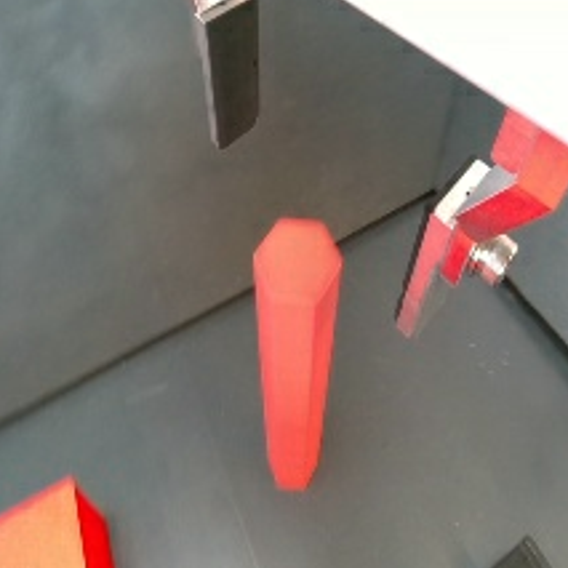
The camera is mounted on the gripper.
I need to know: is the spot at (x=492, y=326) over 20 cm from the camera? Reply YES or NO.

YES.

